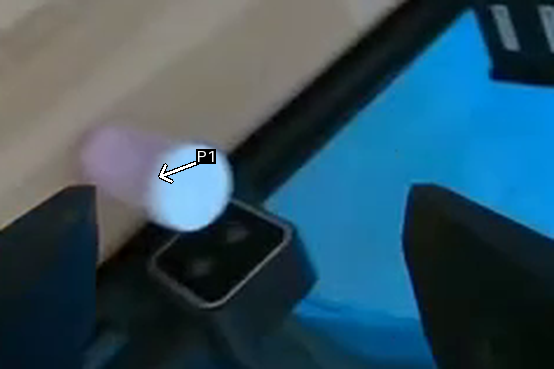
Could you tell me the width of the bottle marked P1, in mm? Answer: 25mm
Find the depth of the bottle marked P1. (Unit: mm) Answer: 226mm
